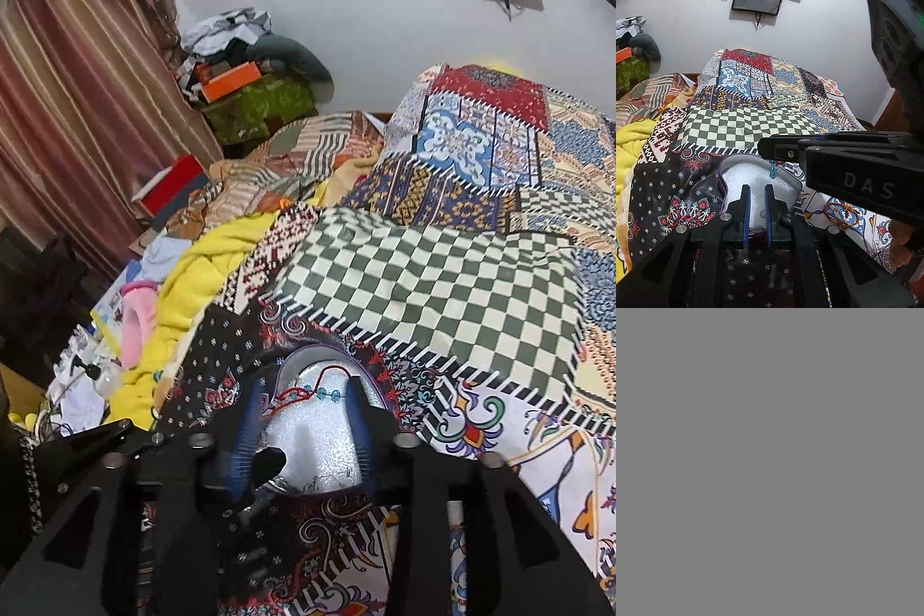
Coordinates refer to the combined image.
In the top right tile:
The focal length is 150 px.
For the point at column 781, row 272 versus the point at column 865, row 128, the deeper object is the point at column 865, row 128.
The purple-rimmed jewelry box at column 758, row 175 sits 177mm from the camera.
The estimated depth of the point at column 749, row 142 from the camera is 226mm.
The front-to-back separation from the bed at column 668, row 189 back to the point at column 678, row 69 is 930mm.
